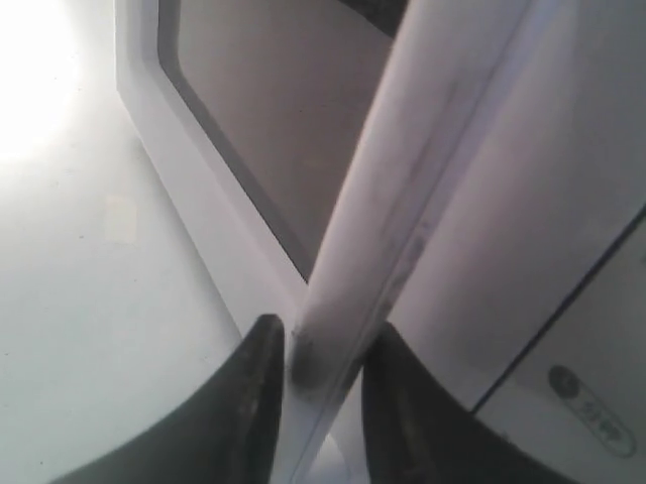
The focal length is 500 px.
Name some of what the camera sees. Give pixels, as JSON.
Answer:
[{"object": "handle", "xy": [405, 202]}]

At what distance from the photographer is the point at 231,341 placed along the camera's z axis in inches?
8.71

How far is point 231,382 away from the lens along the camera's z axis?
8.3 centimetres

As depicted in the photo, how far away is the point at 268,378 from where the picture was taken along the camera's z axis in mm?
91

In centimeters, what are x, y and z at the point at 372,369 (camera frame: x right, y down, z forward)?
(1.1, 3.2, 10.9)

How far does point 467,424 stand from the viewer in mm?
76

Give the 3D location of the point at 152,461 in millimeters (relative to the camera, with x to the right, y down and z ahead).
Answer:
(-20, 28, 60)

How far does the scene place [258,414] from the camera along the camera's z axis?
7.4 centimetres

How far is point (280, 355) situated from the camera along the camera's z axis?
0.319 ft

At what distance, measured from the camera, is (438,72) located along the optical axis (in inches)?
2.96

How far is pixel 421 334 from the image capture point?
0.366ft
